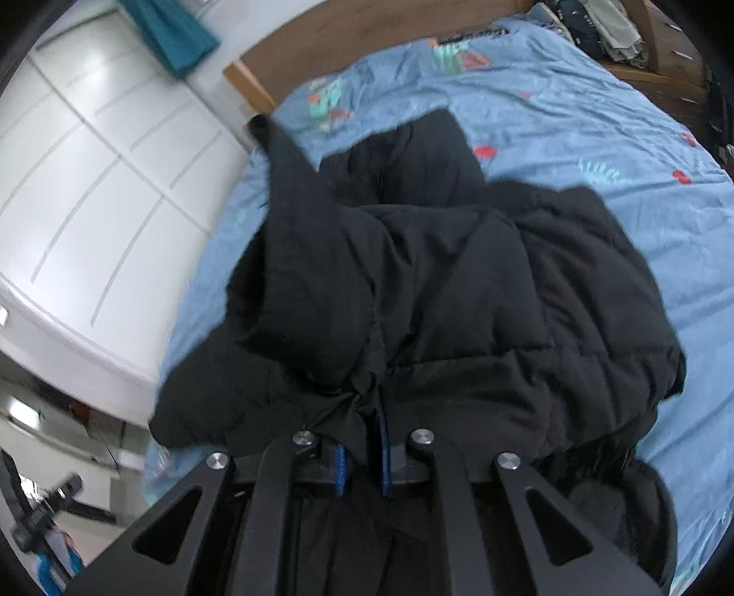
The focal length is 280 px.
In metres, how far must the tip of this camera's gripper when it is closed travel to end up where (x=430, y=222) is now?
0.089

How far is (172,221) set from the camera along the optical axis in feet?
3.219

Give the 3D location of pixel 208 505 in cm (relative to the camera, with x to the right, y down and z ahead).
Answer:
(-3.7, 4.7, 4.7)

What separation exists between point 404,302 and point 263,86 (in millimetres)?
1594

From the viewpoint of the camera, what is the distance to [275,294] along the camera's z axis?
78mm

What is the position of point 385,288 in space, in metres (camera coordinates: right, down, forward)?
(0.010, -0.010, 0.131)

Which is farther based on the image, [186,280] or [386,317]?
[186,280]

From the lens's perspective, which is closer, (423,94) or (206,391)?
(206,391)

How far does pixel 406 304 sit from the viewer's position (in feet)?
0.417

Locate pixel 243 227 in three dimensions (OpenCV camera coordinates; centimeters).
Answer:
(-33.6, -23.0, 72.0)

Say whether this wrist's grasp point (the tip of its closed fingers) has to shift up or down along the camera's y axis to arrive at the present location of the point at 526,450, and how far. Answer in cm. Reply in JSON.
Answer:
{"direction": "down", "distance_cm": 2.3}

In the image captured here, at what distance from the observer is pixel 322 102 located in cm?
86.3

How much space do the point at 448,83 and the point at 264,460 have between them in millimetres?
947

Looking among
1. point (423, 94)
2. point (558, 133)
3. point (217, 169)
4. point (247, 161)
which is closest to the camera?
point (558, 133)

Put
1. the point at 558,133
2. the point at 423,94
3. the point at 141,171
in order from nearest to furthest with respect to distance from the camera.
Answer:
the point at 558,133 < the point at 423,94 < the point at 141,171

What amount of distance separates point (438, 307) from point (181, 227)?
4.204ft

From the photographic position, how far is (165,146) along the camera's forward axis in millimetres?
936

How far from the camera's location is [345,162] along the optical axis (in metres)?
0.429

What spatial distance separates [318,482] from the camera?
65 millimetres

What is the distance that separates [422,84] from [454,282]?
0.919 meters

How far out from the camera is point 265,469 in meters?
0.063

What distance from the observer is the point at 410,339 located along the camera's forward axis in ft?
0.419

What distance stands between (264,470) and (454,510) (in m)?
0.049

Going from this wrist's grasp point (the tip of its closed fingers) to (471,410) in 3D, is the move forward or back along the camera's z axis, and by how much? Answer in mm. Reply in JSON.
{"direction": "back", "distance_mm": 26}

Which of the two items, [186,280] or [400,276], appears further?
[186,280]

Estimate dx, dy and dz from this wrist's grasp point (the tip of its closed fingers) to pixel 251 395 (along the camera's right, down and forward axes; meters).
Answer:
(-0.153, 0.082, 0.222)

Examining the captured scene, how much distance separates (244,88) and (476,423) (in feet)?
5.530
